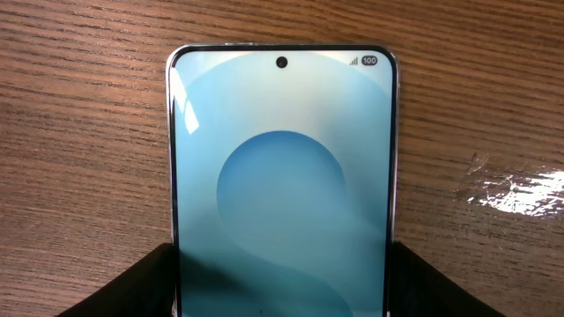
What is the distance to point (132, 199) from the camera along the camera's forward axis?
0.326 ft

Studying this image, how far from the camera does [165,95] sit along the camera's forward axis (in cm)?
9.7

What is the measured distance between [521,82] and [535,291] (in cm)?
7.5

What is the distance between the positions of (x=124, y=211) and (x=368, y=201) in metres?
0.083

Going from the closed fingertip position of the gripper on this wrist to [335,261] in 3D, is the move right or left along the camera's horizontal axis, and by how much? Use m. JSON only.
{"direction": "right", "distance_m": 0.018}

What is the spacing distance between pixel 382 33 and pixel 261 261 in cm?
8.4

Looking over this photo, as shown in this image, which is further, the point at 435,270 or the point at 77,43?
the point at 77,43

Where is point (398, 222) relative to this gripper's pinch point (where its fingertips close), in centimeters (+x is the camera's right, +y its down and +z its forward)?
(4.2, -1.2, 0.4)

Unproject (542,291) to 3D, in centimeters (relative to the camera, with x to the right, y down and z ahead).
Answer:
(9.4, 4.8, 10.2)

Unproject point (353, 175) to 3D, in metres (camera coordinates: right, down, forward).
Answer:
(0.022, 0.005, 0.089)

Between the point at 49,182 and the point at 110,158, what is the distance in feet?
0.077

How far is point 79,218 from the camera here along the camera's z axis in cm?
10.0

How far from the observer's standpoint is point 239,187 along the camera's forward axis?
0.089 m

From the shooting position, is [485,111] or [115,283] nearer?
[115,283]

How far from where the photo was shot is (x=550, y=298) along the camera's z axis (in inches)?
4.03

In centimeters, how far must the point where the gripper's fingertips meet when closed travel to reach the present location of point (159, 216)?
4.5

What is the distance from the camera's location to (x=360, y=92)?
8.6 centimetres

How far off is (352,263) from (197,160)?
5.9 centimetres

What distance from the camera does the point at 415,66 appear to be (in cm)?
9.5

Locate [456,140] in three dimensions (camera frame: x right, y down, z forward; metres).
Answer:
(0.059, -0.006, 0.097)

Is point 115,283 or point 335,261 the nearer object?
point 115,283

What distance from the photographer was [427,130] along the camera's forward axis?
0.097 meters

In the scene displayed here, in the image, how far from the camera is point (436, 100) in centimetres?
9.6

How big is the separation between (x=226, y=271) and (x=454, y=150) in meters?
0.086
